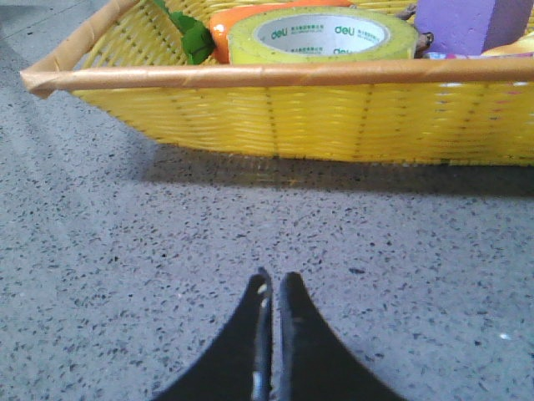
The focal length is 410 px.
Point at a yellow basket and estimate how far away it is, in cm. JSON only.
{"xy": [455, 112], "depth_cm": 18.1}
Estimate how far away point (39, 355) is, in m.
0.150
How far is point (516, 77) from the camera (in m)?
0.157
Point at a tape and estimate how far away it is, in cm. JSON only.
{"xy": [303, 33], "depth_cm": 28.3}
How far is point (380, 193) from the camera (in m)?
0.214
